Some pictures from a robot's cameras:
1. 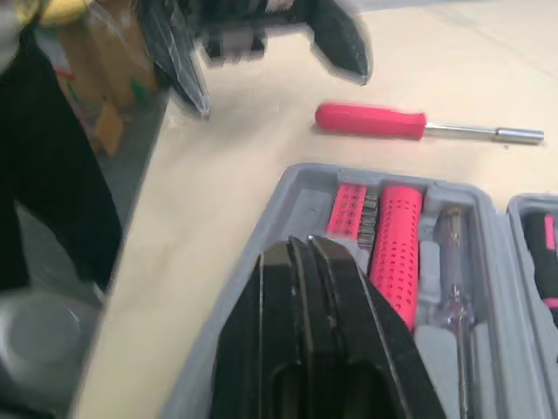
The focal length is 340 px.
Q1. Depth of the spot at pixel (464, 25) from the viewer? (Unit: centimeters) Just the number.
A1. 48.0

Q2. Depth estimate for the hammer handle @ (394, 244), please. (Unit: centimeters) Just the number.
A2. 17.4

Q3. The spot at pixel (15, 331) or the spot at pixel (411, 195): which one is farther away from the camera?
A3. spot at pixel (15, 331)

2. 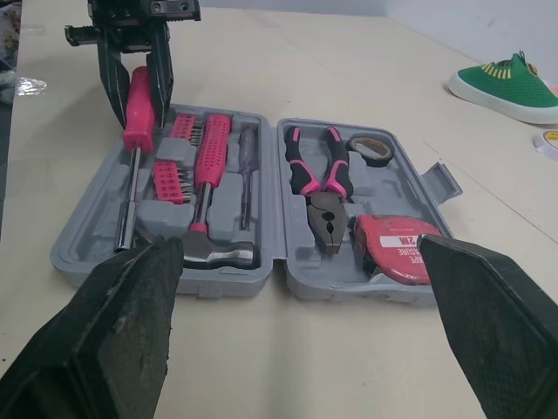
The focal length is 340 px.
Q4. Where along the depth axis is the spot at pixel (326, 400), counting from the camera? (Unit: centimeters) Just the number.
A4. 17.2

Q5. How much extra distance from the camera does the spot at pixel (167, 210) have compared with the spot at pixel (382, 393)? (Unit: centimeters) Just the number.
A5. 5.0

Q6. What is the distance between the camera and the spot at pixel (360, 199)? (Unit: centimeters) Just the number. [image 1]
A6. 20.6

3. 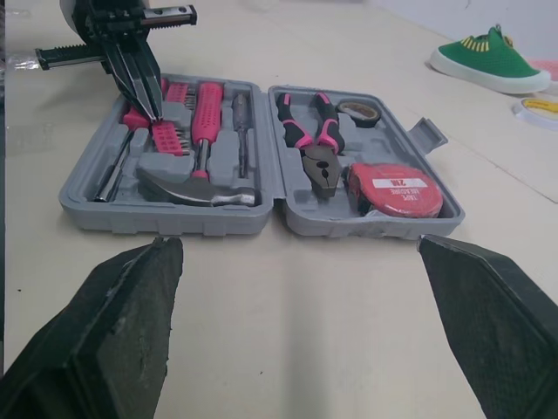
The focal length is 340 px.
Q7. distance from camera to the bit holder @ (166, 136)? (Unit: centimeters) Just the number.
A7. 25.9

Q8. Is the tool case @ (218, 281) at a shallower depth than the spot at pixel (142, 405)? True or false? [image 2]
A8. False.

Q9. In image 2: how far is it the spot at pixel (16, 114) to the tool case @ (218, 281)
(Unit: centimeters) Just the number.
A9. 28.3

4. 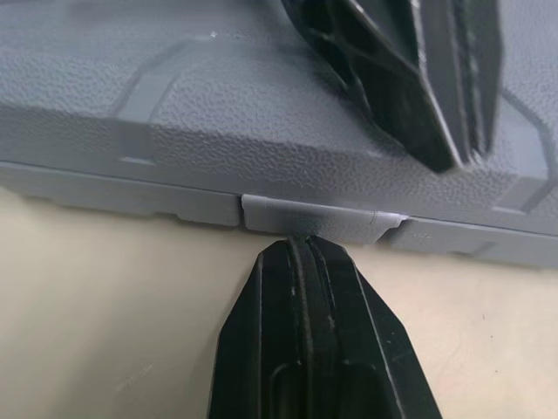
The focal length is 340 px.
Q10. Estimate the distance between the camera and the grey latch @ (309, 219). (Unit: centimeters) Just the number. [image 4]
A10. 8.5

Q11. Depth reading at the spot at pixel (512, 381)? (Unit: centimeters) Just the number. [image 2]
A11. 6.2

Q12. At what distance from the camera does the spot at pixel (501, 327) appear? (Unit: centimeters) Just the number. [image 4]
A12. 9.8

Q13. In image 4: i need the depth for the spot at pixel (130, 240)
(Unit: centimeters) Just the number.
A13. 10.4

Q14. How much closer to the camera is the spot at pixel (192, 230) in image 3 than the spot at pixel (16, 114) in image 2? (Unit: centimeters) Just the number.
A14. 11.6

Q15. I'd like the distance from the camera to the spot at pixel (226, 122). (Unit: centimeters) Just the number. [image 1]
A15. 33.3

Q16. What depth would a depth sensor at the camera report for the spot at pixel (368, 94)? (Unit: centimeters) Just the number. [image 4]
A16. 6.3

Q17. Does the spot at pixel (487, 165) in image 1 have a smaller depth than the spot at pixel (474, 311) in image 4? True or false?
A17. False.

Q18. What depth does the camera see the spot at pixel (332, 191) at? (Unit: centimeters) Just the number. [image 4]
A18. 7.9

